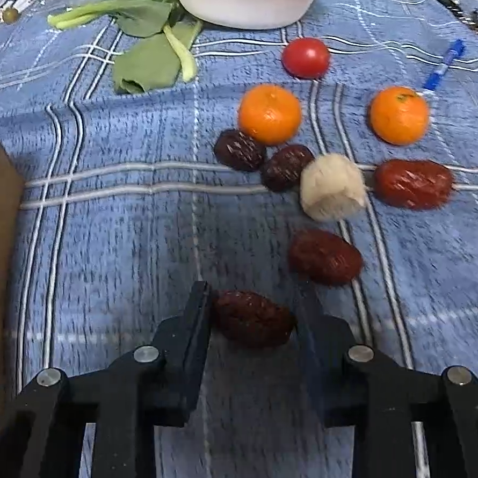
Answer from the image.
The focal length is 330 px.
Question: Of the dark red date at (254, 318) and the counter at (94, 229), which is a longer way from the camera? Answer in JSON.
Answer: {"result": "counter"}

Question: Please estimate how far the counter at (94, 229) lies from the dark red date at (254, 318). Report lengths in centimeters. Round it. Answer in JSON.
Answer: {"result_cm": 9}

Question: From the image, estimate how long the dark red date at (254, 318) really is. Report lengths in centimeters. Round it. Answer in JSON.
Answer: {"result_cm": 3}

